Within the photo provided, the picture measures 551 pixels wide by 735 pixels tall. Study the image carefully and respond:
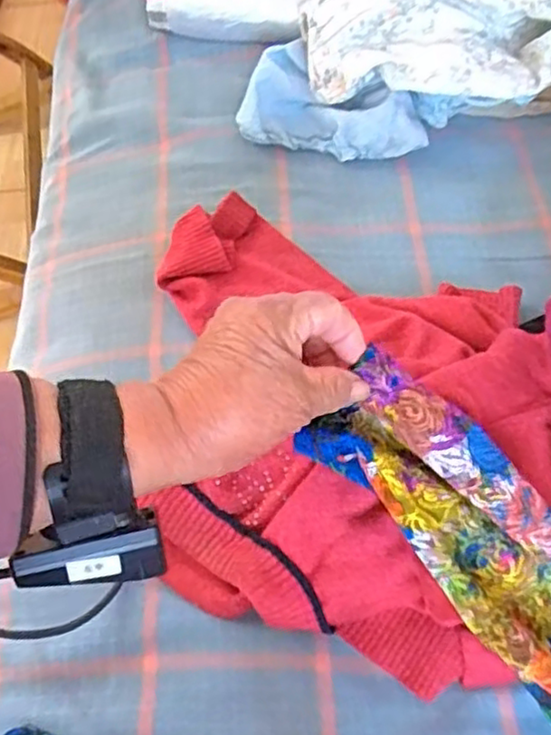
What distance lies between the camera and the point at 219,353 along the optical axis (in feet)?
1.044

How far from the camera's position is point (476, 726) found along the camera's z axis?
1.276 ft

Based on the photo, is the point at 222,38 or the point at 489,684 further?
the point at 222,38

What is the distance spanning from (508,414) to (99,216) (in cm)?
38.1

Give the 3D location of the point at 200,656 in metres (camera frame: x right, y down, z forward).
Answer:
(-0.044, 0.171, 0.405)

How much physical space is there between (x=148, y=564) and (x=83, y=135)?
45.8 cm

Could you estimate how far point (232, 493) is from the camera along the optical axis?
0.434m

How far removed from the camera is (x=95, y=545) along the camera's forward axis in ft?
1.045

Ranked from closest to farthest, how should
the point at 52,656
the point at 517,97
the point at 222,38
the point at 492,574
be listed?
the point at 492,574
the point at 52,656
the point at 517,97
the point at 222,38

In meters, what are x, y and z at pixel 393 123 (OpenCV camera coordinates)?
(0.096, -0.199, 0.563)

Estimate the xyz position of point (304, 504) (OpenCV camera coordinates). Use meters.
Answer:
(0.017, 0.080, 0.401)

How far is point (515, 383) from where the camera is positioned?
0.419 m

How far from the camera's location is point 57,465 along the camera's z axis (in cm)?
28.6

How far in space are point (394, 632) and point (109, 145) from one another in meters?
0.483

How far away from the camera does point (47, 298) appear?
56.8 centimetres

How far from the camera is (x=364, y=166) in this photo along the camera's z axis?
0.583 m

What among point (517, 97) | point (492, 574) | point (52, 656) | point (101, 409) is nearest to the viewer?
point (101, 409)

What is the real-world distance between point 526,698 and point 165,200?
17.64 inches

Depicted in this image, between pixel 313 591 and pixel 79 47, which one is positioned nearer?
pixel 313 591

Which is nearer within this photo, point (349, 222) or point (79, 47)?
point (349, 222)

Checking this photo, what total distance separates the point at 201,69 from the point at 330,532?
466 mm

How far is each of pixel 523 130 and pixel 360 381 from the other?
1.155 feet

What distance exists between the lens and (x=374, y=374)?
1.176ft
